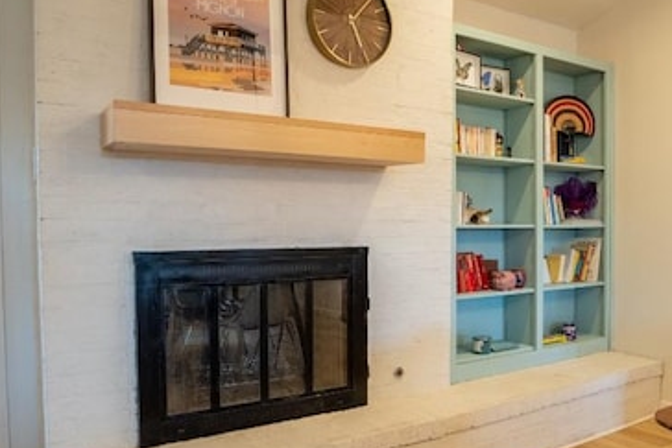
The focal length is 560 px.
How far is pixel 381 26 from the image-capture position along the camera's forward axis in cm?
269

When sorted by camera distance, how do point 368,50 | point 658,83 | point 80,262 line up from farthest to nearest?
point 658,83, point 368,50, point 80,262

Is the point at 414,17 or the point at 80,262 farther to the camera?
the point at 414,17

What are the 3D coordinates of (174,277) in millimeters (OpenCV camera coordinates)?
(-601, 206, 2196)

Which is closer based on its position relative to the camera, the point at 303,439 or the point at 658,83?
the point at 303,439

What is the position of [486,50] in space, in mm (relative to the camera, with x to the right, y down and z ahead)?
(890, -1013, 3269)

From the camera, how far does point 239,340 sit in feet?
7.74

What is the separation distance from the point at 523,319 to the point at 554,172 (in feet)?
3.46

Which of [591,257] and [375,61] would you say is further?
[591,257]

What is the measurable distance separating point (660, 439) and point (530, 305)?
993 mm

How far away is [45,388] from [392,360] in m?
1.43

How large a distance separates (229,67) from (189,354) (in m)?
1.15

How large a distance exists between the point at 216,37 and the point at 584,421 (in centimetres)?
262

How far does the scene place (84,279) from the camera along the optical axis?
214cm

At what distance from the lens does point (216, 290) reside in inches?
90.0

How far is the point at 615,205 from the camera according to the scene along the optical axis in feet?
11.7

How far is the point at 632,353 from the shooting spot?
345cm

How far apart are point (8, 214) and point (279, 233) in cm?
104

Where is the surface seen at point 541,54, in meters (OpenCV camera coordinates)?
(1.21, -0.99, 3.24)

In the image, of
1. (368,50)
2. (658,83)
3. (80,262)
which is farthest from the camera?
(658,83)

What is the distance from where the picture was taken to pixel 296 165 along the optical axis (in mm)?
2499

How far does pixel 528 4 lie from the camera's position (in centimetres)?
353

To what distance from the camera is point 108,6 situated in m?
2.20
